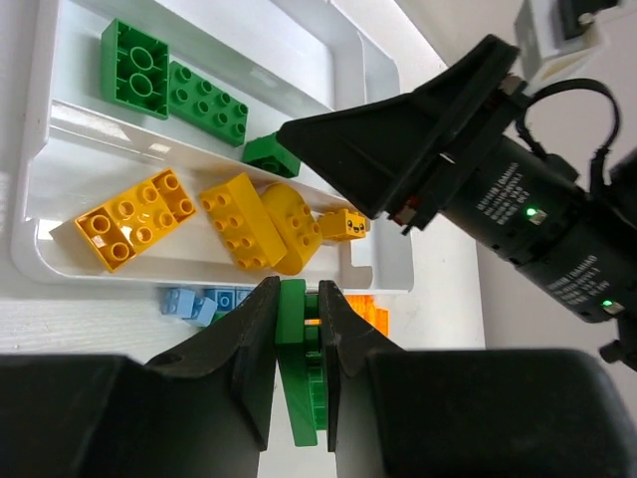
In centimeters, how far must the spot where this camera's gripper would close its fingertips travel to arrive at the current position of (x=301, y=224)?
13.5

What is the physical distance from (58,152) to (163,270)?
0.274 feet

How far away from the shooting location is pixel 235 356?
0.247ft

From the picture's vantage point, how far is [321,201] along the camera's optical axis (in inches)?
13.39

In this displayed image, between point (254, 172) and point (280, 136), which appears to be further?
point (254, 172)

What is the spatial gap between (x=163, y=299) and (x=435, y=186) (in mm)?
171

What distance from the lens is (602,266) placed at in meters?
0.194

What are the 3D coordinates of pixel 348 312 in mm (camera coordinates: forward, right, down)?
(106, 8, 18)

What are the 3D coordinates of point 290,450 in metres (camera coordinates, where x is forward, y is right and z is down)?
(0.304, -0.024, 0.162)

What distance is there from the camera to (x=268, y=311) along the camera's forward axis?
10.8 cm

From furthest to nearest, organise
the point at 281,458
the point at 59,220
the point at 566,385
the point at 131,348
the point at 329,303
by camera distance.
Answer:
1. the point at 281,458
2. the point at 131,348
3. the point at 59,220
4. the point at 329,303
5. the point at 566,385

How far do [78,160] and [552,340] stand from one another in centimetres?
76.2

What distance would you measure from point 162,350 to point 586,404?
0.238 metres

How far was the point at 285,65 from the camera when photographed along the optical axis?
0.351 meters

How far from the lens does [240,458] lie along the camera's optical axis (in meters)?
0.075

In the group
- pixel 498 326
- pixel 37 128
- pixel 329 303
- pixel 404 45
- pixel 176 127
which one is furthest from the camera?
pixel 498 326

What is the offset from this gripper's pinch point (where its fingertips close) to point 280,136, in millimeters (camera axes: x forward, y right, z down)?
(75, -18, -78)

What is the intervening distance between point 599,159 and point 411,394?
20.7 centimetres

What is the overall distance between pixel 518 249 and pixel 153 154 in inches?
8.47

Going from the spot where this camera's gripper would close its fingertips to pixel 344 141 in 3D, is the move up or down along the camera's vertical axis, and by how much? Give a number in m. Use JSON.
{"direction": "up", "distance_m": 0.072}

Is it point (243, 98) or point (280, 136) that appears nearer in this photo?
point (280, 136)

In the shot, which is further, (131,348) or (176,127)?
(176,127)

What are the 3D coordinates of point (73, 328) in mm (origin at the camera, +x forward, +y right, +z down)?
(197, -126, 43)

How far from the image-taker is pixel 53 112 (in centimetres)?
18.1

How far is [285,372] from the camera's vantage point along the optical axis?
0.127m

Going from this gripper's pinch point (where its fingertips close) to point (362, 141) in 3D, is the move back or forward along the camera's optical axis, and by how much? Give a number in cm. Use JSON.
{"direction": "forward", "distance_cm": 5.9}

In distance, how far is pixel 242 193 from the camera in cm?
25.1
